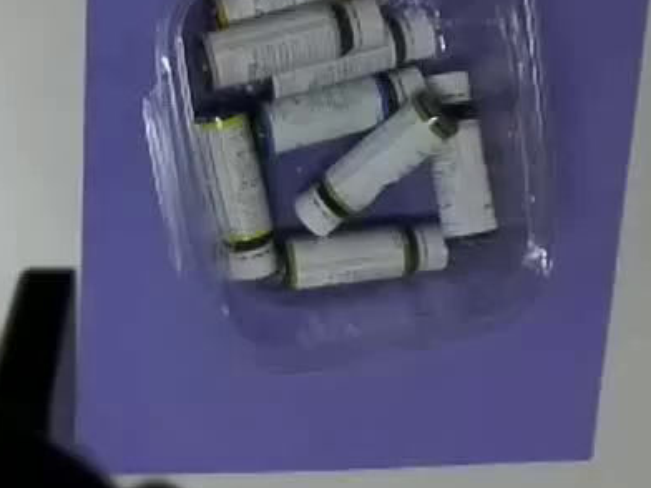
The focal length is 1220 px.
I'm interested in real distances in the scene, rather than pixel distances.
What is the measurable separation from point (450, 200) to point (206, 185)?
11.2 cm

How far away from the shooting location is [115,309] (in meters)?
0.564

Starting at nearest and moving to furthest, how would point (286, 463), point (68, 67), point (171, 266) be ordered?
1. point (68, 67)
2. point (171, 266)
3. point (286, 463)

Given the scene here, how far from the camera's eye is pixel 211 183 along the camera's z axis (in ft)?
1.752

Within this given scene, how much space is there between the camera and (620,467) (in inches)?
25.90

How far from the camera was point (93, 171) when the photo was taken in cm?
54.3

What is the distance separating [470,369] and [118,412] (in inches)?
6.89

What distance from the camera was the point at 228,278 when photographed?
0.559m

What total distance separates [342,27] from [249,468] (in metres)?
0.227

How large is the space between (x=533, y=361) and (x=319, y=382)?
0.358 feet

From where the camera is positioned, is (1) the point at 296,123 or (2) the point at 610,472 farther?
(2) the point at 610,472

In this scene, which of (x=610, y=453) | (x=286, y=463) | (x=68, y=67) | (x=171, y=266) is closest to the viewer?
(x=68, y=67)

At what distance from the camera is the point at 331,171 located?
0.550m

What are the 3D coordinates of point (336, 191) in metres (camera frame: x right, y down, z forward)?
(0.004, -0.024, 0.547)

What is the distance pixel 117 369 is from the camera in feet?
1.877

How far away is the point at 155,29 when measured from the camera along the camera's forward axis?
532 millimetres

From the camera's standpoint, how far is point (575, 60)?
1.918ft

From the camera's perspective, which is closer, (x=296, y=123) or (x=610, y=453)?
(x=296, y=123)

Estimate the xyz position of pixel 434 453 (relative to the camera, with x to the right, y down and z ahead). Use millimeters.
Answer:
(53, 105, 628)

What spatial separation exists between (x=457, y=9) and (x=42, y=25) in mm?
188

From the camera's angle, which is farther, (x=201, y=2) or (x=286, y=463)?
(x=286, y=463)

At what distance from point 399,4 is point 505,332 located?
0.575 ft

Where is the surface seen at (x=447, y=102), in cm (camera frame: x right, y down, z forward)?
(5.4, -6.5, 55.8)
